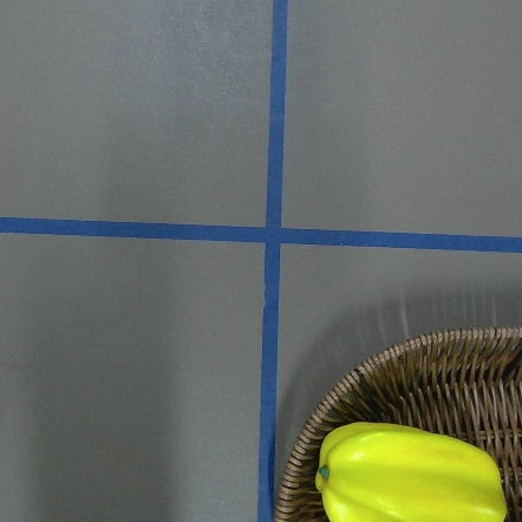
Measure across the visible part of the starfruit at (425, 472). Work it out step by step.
Real size: about 9.9 cm
Opposite edges: (317, 472), (500, 472)
Size in the image = 500 - 317 = 183 px
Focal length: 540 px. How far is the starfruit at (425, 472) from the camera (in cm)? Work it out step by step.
Distance from the camera = focal length * real size / size in the image = 540 * 9.9 / 183 = 29.2 cm
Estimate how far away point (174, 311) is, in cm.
35.2
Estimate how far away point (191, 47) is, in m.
0.369
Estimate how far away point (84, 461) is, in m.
0.344
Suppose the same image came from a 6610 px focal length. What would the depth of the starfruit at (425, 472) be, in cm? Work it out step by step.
Distance from the camera = focal length * real size / size in the image = 6610 * 9.9 / 183 = 357.6 cm
